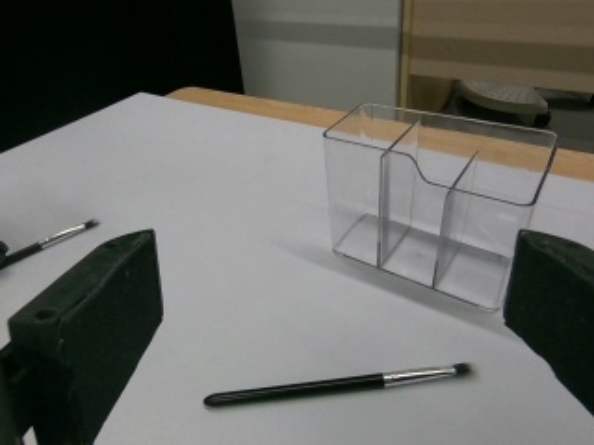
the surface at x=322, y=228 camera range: 0.35 m.
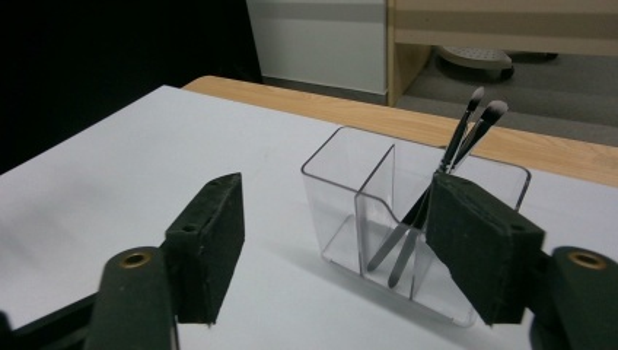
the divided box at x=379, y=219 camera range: 0.19 m.
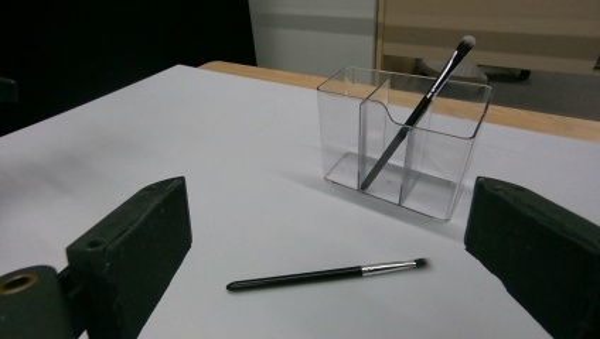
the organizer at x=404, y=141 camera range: 0.24 m.
